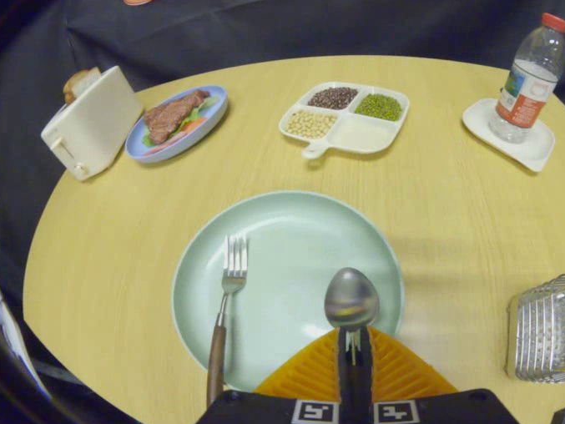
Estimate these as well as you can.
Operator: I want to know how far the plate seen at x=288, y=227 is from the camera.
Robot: 265 millimeters
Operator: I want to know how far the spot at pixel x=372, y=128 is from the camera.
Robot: 321 millimeters
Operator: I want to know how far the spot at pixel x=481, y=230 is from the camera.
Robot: 211 millimeters
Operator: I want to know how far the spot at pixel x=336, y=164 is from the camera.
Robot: 312 millimeters
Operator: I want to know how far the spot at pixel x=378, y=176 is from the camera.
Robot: 285 millimeters
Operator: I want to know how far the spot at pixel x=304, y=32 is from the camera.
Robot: 560 millimeters
